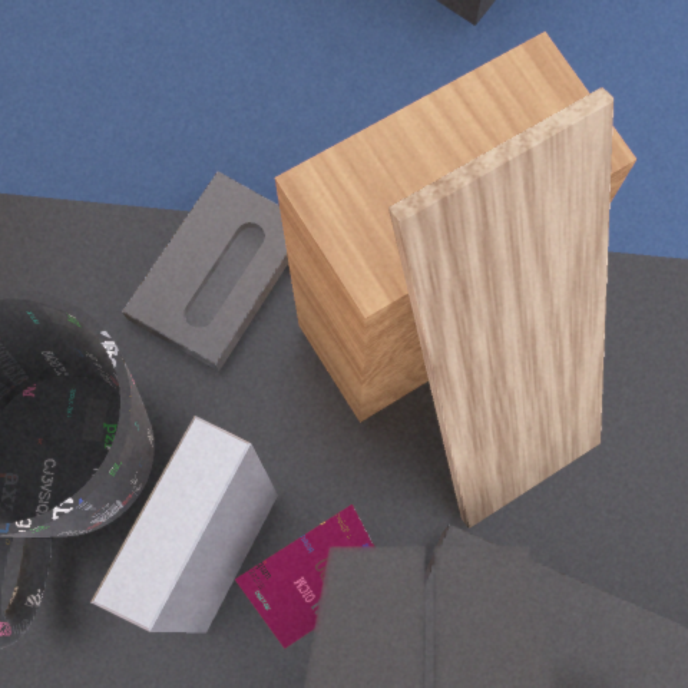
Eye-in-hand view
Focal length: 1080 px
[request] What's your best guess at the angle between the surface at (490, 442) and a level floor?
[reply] 70°
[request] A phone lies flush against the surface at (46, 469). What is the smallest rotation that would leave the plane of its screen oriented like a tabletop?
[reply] 0°
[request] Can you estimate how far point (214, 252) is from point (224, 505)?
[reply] 15.3 cm
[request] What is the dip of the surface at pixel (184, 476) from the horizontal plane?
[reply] 0°
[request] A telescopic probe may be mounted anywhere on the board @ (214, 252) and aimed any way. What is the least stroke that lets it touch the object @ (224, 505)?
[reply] 4.3 cm
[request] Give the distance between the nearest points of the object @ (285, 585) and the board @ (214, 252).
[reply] 7.9 cm
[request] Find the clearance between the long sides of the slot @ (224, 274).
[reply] 1.2 cm
